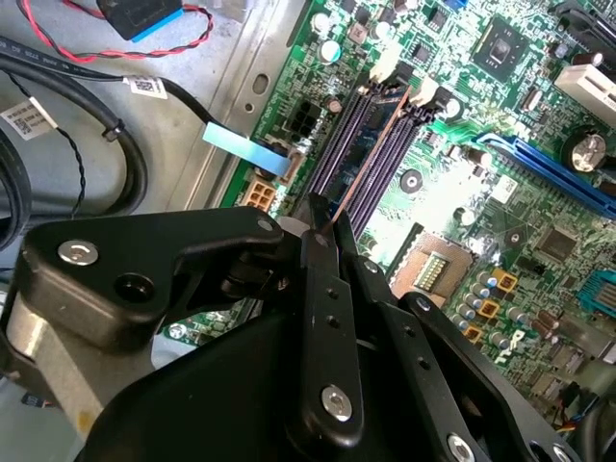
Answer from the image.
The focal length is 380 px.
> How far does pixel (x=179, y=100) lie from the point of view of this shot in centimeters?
17.2 centimetres
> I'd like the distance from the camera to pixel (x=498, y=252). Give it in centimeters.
21.6 centimetres
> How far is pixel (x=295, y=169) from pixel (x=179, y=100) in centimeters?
6.2 centimetres
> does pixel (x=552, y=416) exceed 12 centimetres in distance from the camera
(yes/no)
yes
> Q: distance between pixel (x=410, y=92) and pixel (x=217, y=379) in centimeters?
14.1 centimetres
